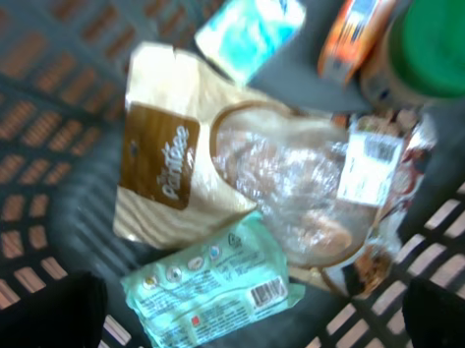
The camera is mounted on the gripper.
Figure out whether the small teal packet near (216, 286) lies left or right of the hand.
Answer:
left
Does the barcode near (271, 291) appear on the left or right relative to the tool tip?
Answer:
right
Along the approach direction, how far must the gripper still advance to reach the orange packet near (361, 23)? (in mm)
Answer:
around 163 mm
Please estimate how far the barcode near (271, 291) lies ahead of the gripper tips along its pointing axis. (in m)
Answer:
around 0.104 m
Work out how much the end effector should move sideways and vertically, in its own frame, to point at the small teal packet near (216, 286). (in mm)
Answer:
left by 26 mm; down by 105 mm
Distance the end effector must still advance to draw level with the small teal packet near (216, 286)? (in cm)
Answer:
around 10.7 cm
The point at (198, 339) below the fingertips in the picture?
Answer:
yes
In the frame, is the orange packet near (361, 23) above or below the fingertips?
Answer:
above
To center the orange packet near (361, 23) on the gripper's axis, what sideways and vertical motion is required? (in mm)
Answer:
right by 73 mm; up by 72 mm
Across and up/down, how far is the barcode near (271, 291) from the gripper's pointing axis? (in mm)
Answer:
right by 15 mm; down by 107 mm
